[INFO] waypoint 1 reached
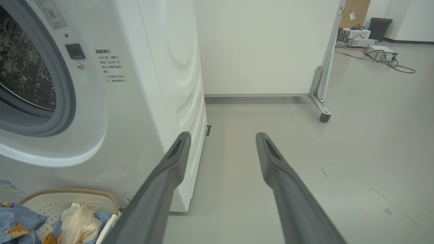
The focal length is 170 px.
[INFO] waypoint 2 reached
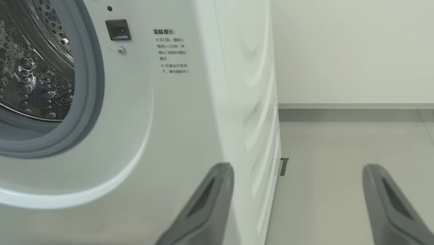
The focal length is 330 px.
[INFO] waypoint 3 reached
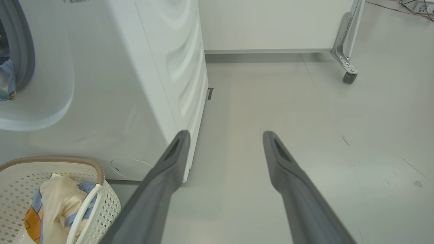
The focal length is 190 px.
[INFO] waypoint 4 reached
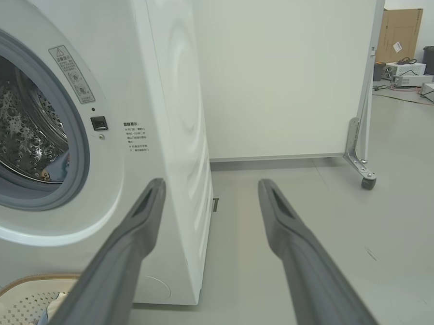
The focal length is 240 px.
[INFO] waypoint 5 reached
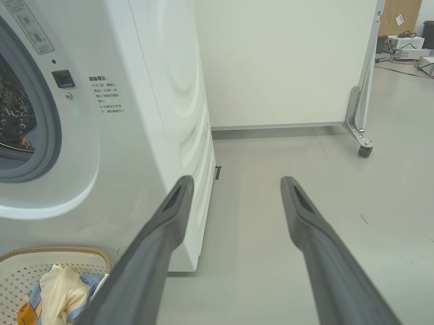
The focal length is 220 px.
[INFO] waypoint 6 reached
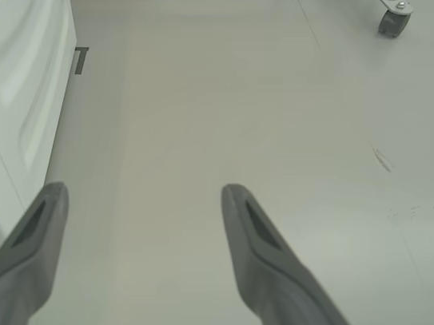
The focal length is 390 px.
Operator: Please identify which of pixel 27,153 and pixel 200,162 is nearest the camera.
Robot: Pixel 27,153.
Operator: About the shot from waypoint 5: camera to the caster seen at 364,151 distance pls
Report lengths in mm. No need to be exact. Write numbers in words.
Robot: Eight hundred eight millimetres.
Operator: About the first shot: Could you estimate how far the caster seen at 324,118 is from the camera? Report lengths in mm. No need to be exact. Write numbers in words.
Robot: Seven hundred ninety-one millimetres.
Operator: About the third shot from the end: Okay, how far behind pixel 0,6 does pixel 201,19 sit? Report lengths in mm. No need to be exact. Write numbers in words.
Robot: Five hundred twenty-six millimetres.
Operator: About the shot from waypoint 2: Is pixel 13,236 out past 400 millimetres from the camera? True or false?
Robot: True.
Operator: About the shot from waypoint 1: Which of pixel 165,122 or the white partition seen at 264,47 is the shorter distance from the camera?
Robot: Pixel 165,122.
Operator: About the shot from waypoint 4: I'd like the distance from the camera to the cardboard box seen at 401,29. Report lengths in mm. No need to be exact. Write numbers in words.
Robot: Two thousand three hundred fifty-three millimetres.
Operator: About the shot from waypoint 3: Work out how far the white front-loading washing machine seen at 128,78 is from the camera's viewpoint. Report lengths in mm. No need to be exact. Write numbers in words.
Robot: Two hundred forty-four millimetres.
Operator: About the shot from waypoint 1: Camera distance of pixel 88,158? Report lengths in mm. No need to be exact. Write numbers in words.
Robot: Three hundred forty millimetres.
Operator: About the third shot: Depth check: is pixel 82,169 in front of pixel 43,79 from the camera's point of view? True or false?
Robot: False.
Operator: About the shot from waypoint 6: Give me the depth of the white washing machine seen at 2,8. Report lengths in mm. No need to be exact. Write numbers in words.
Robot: Three hundred twenty-one millimetres.
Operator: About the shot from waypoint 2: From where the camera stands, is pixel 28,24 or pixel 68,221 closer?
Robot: Pixel 68,221.
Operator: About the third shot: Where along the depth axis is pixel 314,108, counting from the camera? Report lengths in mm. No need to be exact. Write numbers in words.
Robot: Six hundred fifty-two millimetres.
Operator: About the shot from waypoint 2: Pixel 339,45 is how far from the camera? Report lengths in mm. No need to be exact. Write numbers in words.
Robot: Eight hundred eighty-two millimetres.
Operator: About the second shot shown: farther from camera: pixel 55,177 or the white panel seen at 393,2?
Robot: The white panel seen at 393,2.
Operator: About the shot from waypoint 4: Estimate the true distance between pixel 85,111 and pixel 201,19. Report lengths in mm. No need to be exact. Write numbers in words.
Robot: Six hundred twenty-six millimetres.
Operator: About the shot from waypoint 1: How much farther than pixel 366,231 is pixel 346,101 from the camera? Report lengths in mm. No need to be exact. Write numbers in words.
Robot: Five hundred thirty-five millimetres.
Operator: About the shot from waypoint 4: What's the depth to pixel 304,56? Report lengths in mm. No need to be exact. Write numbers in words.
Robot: Eight hundred forty-two millimetres.
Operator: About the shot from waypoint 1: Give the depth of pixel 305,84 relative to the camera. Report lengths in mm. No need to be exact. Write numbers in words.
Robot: Eight hundred sixty-four millimetres.
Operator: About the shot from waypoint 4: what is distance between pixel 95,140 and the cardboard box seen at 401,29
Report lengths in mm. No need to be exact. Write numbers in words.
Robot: Three thousand ninety-six millimetres.
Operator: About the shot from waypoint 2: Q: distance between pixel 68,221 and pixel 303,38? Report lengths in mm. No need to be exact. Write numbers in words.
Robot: Six hundred ninety-six millimetres.
